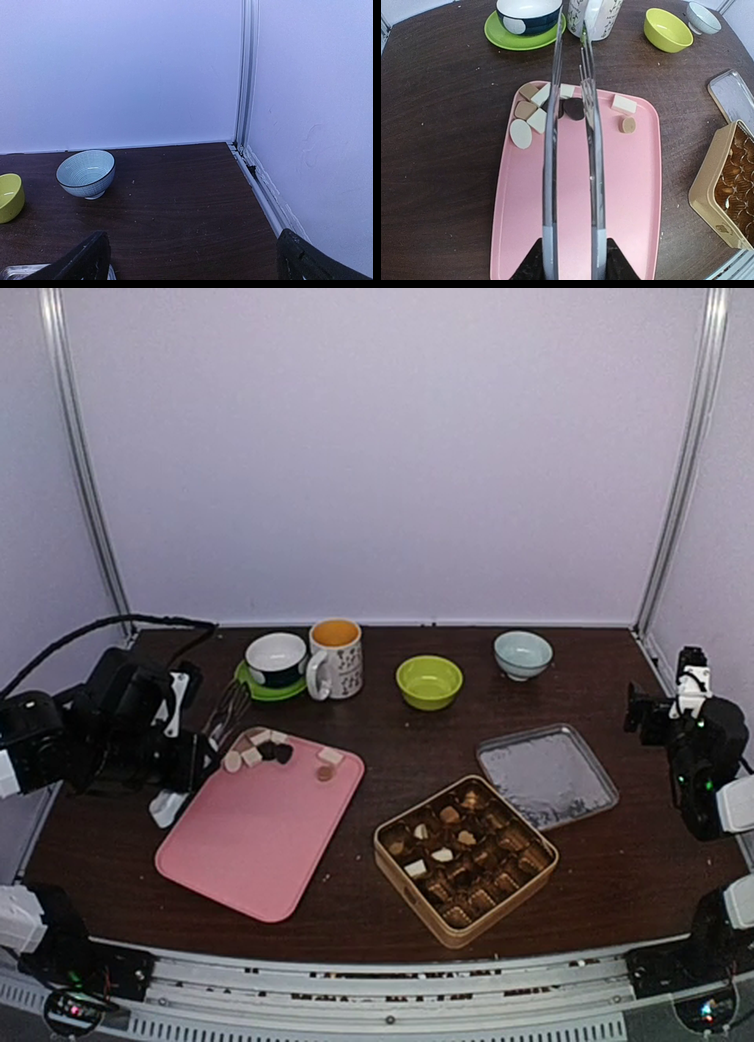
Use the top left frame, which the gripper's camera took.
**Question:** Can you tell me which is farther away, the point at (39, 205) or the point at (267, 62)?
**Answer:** point at (267, 62)

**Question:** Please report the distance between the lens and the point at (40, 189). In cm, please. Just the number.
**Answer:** 32.4

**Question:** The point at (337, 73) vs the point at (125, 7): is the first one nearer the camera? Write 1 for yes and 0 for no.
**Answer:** 1

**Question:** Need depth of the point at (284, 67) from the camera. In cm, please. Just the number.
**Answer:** 30.4

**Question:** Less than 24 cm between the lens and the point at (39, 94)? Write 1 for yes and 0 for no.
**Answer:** 0

